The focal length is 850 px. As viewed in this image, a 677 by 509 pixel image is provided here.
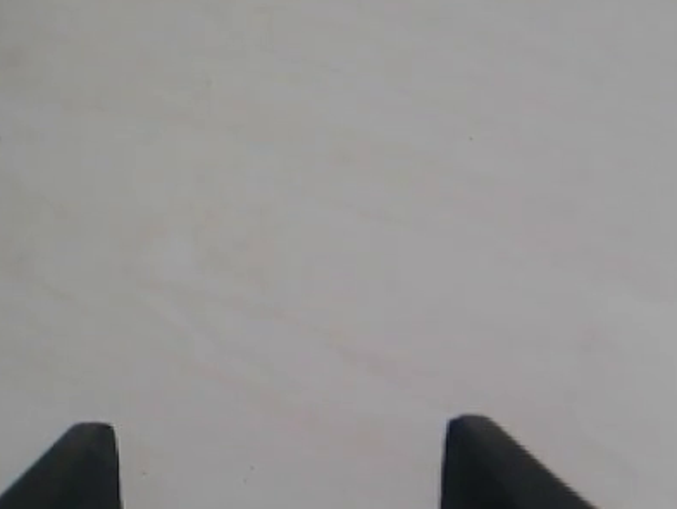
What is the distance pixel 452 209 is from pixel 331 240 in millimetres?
53

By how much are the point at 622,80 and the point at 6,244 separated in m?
0.27

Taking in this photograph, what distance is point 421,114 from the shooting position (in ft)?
1.21

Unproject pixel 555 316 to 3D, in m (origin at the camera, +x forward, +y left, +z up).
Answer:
(0.356, -0.088, -0.025)

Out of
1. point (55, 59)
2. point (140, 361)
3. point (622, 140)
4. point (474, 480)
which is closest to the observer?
point (474, 480)

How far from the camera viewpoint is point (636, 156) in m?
0.38

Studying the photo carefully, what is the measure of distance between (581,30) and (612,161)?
63mm

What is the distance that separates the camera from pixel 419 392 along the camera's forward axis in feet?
1.11

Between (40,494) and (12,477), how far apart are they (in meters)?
0.24

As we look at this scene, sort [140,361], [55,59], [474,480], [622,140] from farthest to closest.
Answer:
[622,140] → [55,59] → [140,361] → [474,480]

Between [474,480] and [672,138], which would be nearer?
[474,480]

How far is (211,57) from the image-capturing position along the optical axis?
0.36 metres

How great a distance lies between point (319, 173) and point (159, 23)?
9.6cm

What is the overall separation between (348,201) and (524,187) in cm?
7.6

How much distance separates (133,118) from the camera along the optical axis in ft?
1.15

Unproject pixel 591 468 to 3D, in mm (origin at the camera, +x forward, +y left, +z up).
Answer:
(342, -98, -83)

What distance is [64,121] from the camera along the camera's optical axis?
0.34m

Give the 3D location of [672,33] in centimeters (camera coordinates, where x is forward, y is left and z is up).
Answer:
(39.9, -15.0, 10.0)

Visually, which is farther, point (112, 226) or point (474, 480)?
point (112, 226)

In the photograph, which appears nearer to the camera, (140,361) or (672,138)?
(140,361)

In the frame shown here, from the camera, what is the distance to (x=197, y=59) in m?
0.36

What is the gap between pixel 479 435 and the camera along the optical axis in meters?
0.11

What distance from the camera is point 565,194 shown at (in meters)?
0.37
